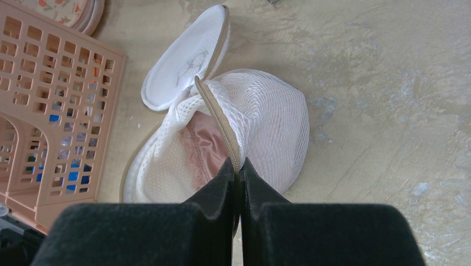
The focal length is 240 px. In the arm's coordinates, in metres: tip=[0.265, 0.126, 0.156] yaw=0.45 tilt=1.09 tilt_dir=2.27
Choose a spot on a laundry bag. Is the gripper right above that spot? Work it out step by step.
Laundry bag: pixel (236, 117)
Going straight down, the gripper lands at: (291, 165)
Offset right in the picture ≈ 0.005 m (measured in the arm's xy plane; from this camera angle, the point appears left of the landing spot)
Offset up in the picture ≈ 0.025 m
Picture right, in the arm's axes = (cos(yaw), sin(yaw)) = (cos(0.45), sin(0.45)) = (0.900, 0.435)
Picture up, in the arm's axes = (-sin(yaw), cos(yaw)) = (-0.435, 0.900)
Move = offset right × picture right + offset up × picture up = 0.005 × (0.900, 0.435) + 0.025 × (-0.435, 0.900) = (-0.006, 0.025) m
Goal = tip + move = (0.265, 0.126) + (-0.006, 0.025) = (0.259, 0.151) m
Length of the move = √((-0.006)² + 0.025²) = 0.026 m
Lined up (within 0.02 m)? 0.026 ≥ 0.02, so no
